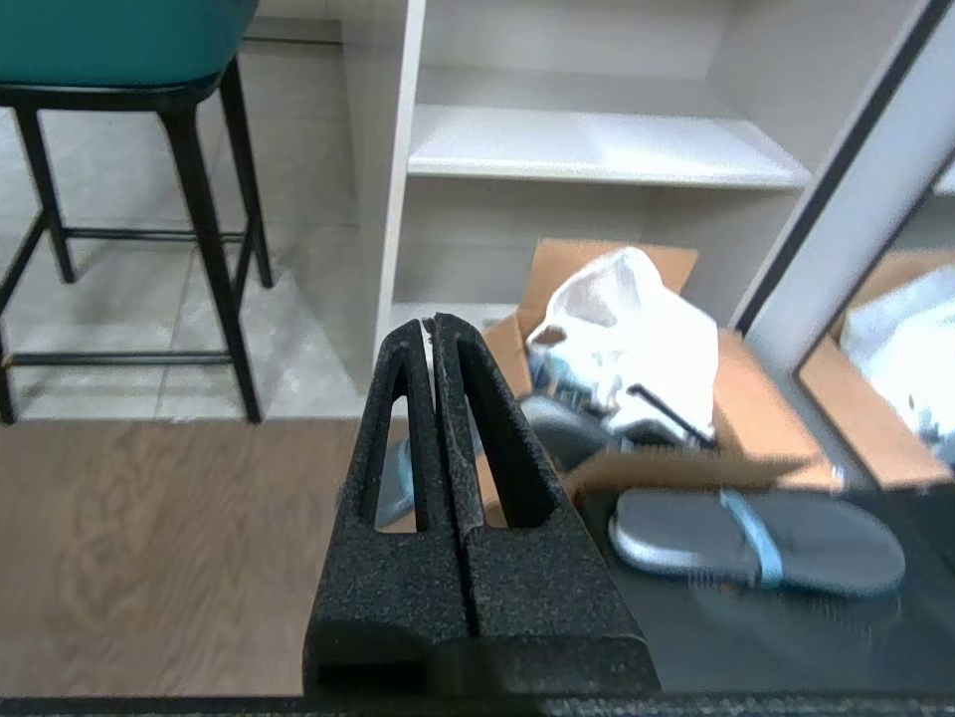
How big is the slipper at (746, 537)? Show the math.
Real size ~ 28.0 cm
Edge pixels: (609, 525), (903, 551)
Apparent size = sqrt((903 - 609)**2 + (551 - 525)**2) = 295 px
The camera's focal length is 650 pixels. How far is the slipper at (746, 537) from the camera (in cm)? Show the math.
Depth = focal length * real size / apparent size = 650 * 28.0 / 295 = 61.7 cm
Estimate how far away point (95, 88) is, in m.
0.668
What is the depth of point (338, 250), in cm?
142.1
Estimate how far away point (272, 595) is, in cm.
84.6
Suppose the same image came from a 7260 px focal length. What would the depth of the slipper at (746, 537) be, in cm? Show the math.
Depth = focal length * real size / apparent size = 7260 * 28.0 / 295 = 689.1 cm
